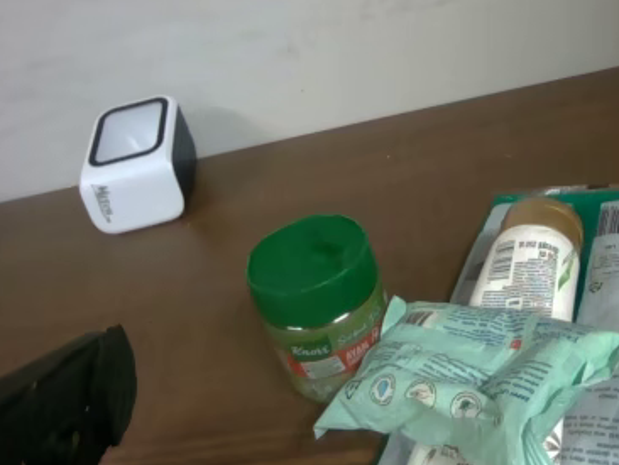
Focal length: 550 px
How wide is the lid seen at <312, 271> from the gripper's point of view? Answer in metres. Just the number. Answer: 0.061
